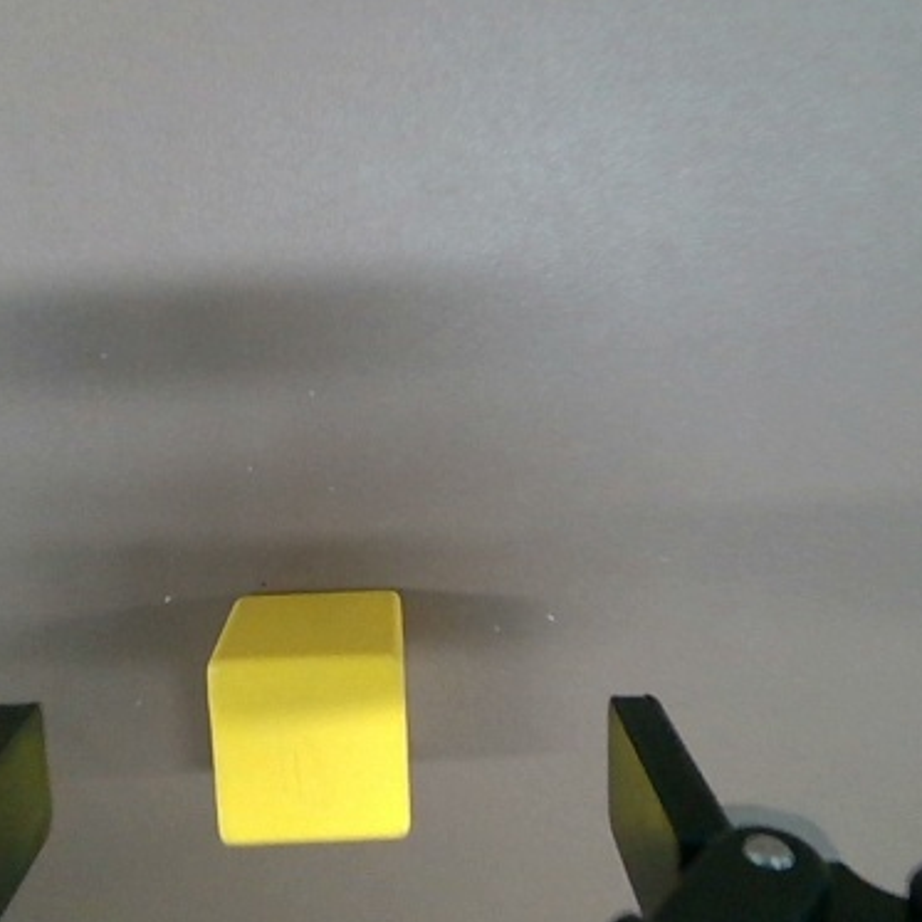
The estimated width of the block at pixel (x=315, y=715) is 5.2 centimetres.
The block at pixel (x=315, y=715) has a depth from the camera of 25.1 centimetres.
